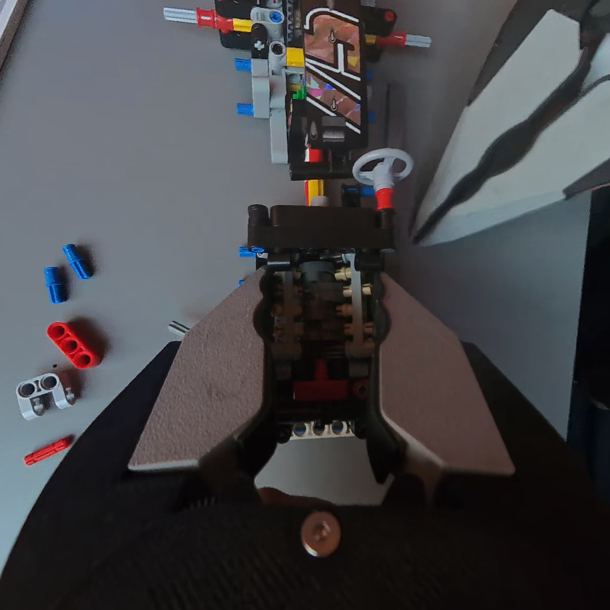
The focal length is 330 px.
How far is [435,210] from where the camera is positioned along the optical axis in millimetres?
155

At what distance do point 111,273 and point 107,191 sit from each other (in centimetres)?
4.0

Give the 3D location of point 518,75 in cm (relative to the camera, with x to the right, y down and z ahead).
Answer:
(8.8, -9.5, 13.0)

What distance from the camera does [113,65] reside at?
6.65 inches

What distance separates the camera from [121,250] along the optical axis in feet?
0.519

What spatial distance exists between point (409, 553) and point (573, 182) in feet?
0.472

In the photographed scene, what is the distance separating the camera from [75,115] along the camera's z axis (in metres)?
0.164

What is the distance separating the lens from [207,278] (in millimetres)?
161

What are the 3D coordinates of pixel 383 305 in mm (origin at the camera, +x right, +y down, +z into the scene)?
(26, 0, 106)

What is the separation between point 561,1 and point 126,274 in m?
0.210

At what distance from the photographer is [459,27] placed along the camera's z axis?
0.645ft

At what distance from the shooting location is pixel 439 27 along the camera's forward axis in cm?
19.5

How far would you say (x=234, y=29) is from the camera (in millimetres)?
156

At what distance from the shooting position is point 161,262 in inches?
6.28

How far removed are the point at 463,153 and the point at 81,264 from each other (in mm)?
178

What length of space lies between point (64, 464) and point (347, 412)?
0.087m

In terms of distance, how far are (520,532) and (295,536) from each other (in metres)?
0.036

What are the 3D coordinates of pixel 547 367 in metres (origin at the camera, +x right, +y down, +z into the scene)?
(0.136, 0.035, 0.174)
